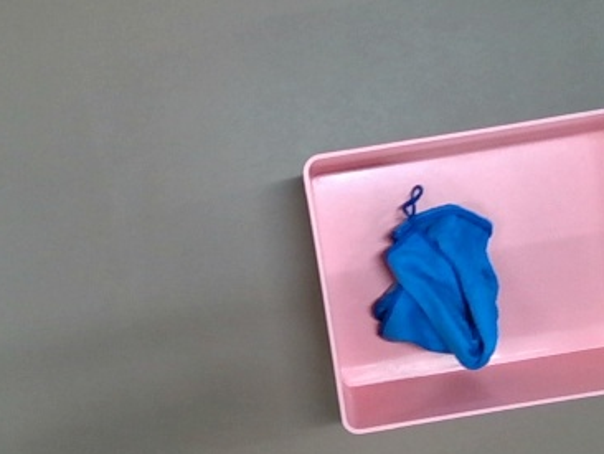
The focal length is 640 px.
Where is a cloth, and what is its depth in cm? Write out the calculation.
Position in the image: (441, 301)
Edge pixels: (425, 346), (470, 212)
Span in the image = √((470 - 425)² + (346 - 212)²) = 141 px
Physical span ≈ 13.4 cm
Depth = focal length · physical span / span in the image = 640 · 13.4 / 141 = 60.8 cm
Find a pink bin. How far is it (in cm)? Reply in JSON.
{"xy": [588, 195], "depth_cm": 61.6}
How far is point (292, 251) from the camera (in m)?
0.630
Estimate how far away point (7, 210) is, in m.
0.628
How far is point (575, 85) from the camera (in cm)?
60.5
